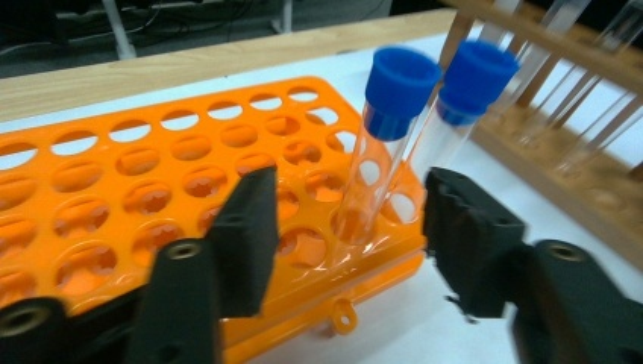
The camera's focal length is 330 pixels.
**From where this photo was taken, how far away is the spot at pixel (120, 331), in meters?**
0.060

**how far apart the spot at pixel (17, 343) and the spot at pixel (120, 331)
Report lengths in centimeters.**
1.4

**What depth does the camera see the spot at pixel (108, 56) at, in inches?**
56.5

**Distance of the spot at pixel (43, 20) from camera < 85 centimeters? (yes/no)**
no

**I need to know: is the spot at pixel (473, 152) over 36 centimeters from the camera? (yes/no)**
no

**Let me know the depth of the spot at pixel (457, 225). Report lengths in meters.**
0.080

